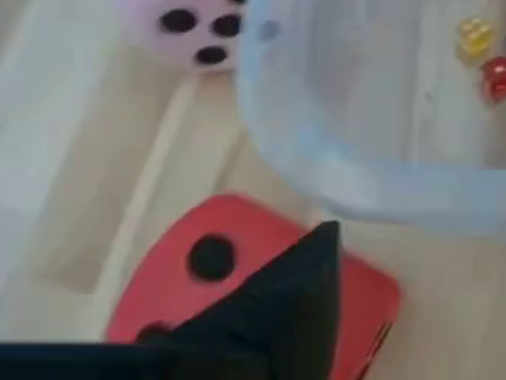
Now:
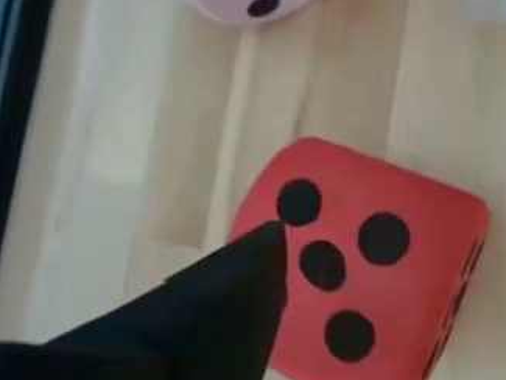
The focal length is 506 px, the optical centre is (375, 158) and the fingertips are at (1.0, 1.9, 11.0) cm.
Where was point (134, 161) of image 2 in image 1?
[34, 188]
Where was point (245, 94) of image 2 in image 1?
[172, 140]
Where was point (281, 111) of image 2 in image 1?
[206, 164]
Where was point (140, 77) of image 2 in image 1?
[62, 102]
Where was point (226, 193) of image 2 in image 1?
[130, 241]
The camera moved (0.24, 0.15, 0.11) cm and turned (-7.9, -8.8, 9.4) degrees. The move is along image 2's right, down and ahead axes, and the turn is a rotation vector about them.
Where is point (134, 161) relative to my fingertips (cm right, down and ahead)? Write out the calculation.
In image 1: (34, 188)
Lens distortion: small
Corrected for the turn = (34, 188) rotated by (7.9, 8.8, -9.4) degrees = (141, 163)
Disparity in x = 141 - 134 = 7 px, too small to triangulate
Depth by eye: about 27.2 cm
Right of the camera: about -13.1 cm
Down from the camera: about 0.2 cm
From the fingertips = (right, down, depth) - fingertips = (-13.1, 0.2, 27.2) - (1.0, 1.9, 11.0) = (-14.1, -1.7, 16.2) cm
Between the fingers? no
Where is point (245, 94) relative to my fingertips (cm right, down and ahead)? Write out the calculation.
In image 1: (172, 140)
Lens distortion: small
Corrected for the turn = (172, 140) rotated by (7.9, 8.8, -9.4) degrees = (250, 98)
Disparity in x = 250 - 245 = 5 px, too small to triangulate
Depth by eye: about 26.2 cm
Right of the camera = (x - centre x) * depth / focal length = (245 - 375) * 26.2 / 506 = -6.7 cm
Down from the camera = (y - centre y) * depth / focal length = (94 - 158) * 26.2 / 506 = -3.3 cm
From the fingertips = (right, down, depth) - fingertips = (-6.7, -3.3, 26.2) - (1.0, 1.9, 11.0) = (-7.7, -5.2, 15.2) cm
Between the fingers? no
